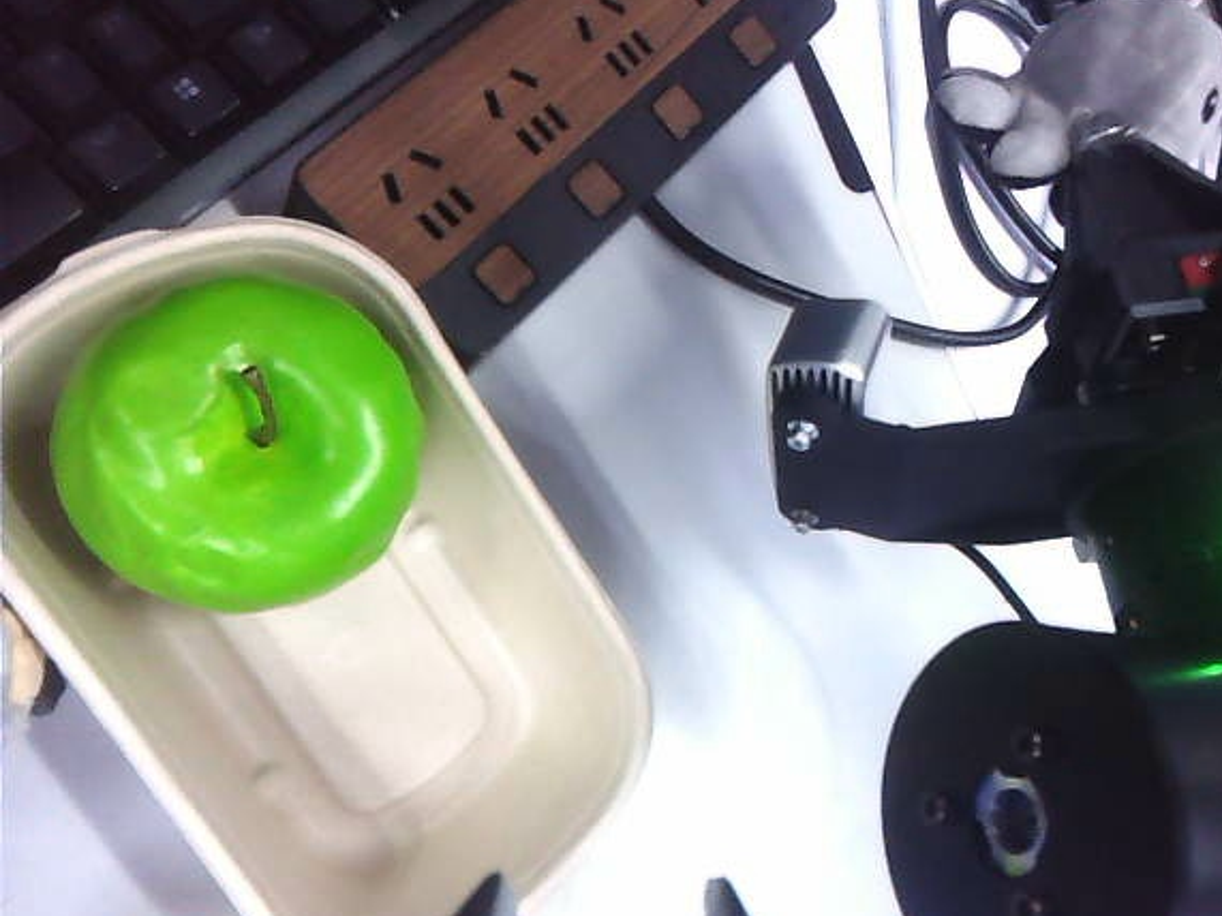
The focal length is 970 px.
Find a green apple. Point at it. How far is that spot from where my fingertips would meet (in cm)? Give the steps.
Where the fingertips would meet: at (608, 892), depth ≈ 9.5 cm
Green apple: at (240, 426), depth ≈ 21.5 cm
Ahead = object depth − fingertip depth = 21.5 − 9.5 = 12.0 cm
Right of the fingertips ≈ -9.3 cm
Down from the fingertips ≈ -5.5 cm
Distance = √(ahead² + right² + down²) = √(12.0² + (-9.3)² + (-5.5)²) = 16.1 cm
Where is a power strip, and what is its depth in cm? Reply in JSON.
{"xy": [529, 138], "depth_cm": 29.2}
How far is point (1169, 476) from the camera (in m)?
0.202
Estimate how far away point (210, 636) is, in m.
0.266
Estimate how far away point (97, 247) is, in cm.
22.2
